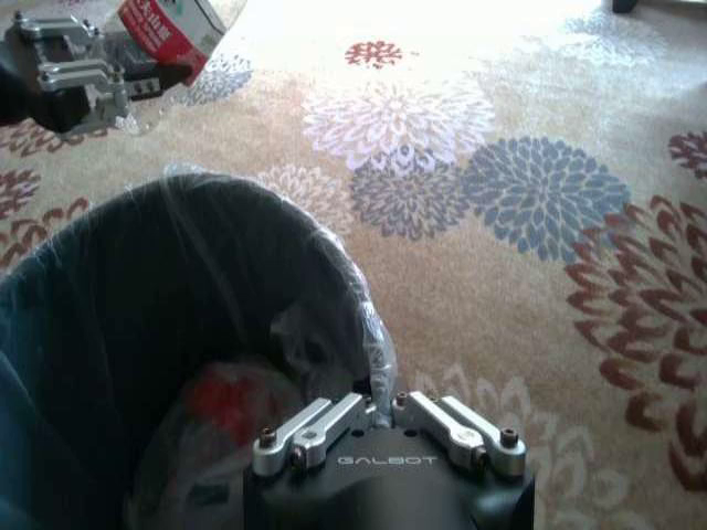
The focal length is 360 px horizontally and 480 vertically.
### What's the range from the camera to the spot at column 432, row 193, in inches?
33.2 in.

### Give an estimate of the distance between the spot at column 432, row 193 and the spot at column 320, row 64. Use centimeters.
69.0 cm.

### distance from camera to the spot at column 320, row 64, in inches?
51.0 in.

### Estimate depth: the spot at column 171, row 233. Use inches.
8.7 in.

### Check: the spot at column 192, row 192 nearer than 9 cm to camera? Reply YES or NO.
NO.

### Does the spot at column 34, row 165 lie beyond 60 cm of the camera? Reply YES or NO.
YES.

